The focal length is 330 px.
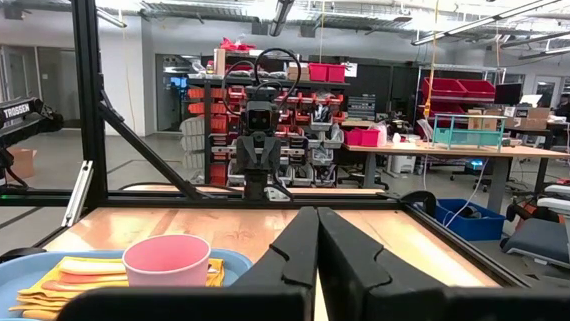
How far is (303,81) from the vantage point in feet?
7.321

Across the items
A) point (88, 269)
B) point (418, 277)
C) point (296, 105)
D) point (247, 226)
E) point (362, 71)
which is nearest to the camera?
point (418, 277)

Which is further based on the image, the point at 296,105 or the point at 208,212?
the point at 296,105

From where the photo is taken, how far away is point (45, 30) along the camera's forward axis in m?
4.840

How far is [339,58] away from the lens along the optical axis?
4.956 metres

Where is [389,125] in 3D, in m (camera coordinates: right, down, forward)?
(0.854, -0.286, 2.658)

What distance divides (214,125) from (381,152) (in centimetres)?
125.3

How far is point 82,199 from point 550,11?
19.245ft

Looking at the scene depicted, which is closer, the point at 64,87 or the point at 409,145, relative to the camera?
the point at 409,145

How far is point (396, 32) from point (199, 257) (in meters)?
5.462

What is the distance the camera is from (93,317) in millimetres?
34

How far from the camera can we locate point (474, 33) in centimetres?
480.6

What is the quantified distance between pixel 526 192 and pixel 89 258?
3.973 meters

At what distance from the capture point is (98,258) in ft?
1.506

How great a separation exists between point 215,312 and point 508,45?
612.9 cm

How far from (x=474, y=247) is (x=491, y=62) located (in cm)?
561.0

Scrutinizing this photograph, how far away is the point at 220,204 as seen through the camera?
0.732m

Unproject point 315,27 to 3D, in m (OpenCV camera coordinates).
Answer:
(0.468, -2.049, 5.009)

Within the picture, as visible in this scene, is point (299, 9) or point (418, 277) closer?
point (418, 277)

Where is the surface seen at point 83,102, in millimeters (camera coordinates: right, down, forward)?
(-408, -117, 648)

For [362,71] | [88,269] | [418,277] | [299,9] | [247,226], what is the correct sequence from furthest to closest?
[299,9], [362,71], [247,226], [88,269], [418,277]

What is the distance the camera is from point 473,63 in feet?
16.608

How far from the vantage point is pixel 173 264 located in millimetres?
331
